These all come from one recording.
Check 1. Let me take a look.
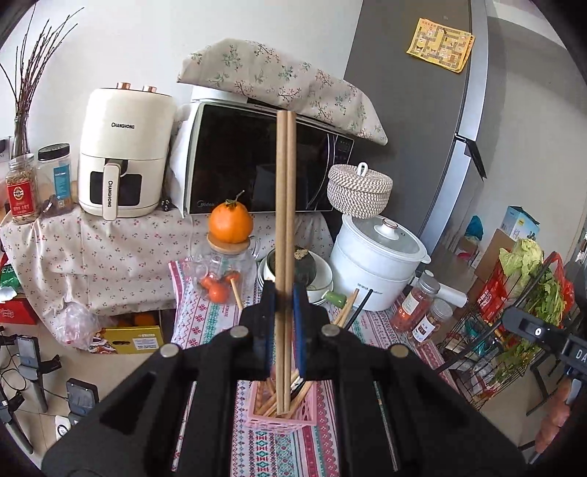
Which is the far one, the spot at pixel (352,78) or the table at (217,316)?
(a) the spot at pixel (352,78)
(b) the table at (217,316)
a
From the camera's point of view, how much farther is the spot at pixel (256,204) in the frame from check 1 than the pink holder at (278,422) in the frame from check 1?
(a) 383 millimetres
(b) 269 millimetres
a
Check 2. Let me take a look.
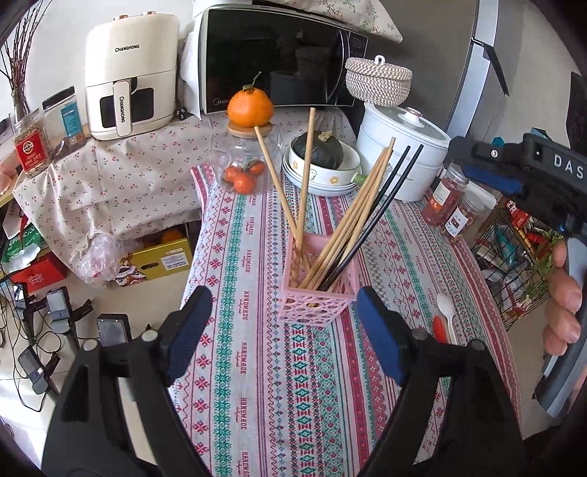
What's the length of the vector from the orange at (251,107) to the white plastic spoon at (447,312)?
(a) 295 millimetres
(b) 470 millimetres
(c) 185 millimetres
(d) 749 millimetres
b
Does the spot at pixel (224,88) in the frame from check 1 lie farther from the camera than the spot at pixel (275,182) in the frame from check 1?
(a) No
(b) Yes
a
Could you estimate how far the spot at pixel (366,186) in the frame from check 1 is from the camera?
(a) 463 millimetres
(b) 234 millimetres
a
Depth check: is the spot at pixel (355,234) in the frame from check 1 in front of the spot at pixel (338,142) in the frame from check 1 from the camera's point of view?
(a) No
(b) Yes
b
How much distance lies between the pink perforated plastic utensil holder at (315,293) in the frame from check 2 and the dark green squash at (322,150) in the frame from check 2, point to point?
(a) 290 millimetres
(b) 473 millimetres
a
